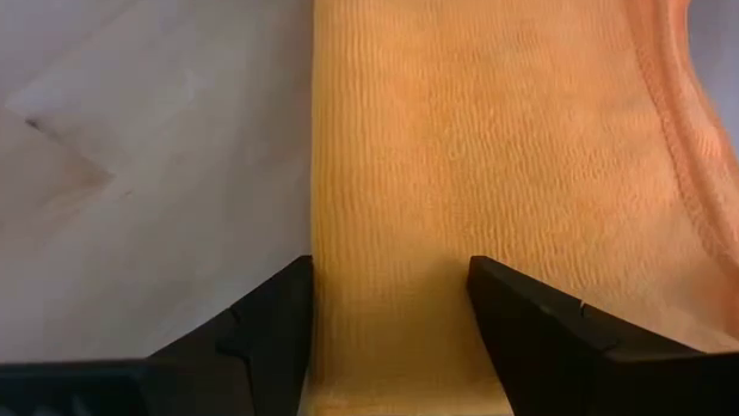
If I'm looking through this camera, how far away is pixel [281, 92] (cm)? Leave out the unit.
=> 12.7
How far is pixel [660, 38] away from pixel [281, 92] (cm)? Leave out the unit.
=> 15.3
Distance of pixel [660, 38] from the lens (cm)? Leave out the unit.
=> 15.7
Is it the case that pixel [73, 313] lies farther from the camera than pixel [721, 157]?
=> No
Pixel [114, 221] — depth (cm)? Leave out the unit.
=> 10.2
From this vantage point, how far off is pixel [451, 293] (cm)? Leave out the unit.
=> 10.7
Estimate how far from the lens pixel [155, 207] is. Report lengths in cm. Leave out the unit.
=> 10.5
